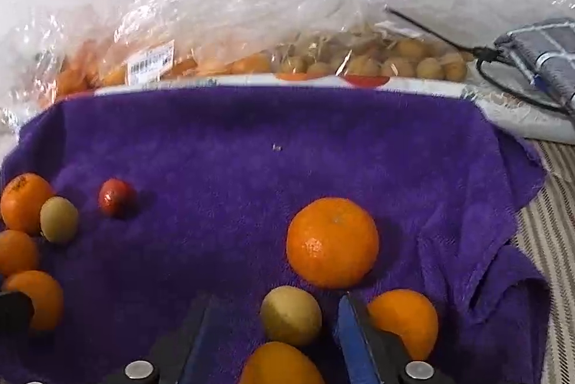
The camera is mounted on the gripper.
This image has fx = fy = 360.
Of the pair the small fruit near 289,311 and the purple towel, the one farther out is the purple towel.
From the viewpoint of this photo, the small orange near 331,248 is 0.142 m away.
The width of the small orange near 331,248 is 0.038 m.
